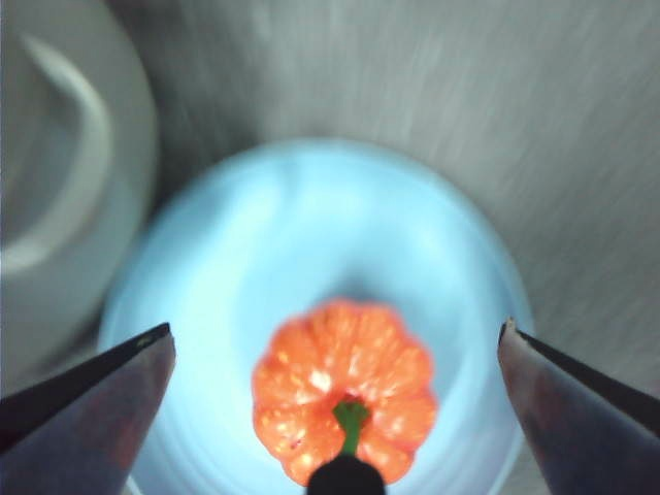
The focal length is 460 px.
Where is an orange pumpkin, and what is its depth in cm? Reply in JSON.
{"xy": [342, 403], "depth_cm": 18.2}
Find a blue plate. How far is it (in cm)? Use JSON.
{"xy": [310, 237], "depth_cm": 25.4}
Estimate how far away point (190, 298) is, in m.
0.25
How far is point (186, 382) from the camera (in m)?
0.24
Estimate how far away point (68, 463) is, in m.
0.09
